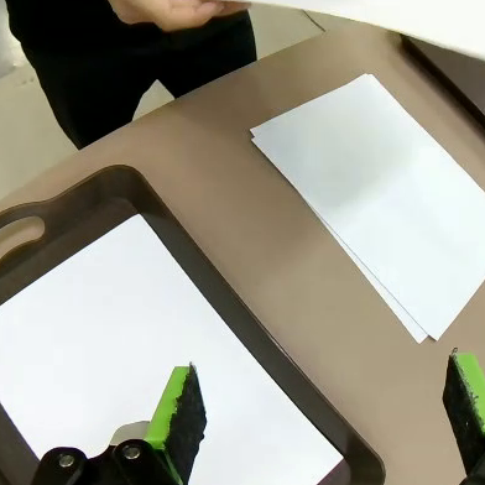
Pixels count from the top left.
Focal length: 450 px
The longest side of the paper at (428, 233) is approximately 30.0 centimeters.
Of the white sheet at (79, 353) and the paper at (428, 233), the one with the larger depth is the paper.
